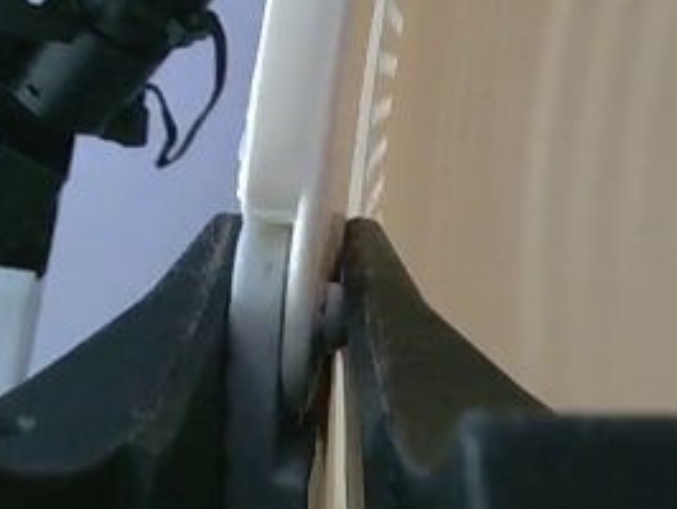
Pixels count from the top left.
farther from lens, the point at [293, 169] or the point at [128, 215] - the point at [128, 215]
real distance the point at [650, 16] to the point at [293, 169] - 182 mm
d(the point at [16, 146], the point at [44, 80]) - 35 mm
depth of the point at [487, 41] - 257 mm
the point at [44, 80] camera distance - 398 mm
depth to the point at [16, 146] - 417 mm
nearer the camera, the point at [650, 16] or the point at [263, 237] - the point at [263, 237]
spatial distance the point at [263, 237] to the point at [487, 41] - 163 mm
